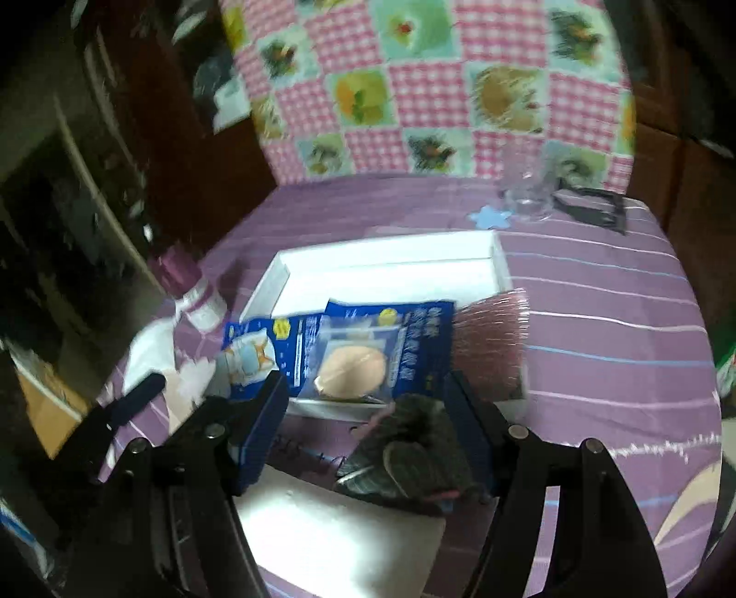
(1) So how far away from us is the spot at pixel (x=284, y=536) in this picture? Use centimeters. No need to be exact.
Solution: roughly 11cm
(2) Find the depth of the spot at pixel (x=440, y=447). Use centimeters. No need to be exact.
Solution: roughly 13cm
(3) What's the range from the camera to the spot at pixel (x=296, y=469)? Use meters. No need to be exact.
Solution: roughly 0.20m
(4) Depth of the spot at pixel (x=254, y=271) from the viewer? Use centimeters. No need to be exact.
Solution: roughly 43cm
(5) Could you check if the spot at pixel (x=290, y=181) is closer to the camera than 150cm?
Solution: yes
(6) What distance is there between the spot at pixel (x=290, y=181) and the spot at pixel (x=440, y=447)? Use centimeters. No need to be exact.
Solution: roughly 67cm
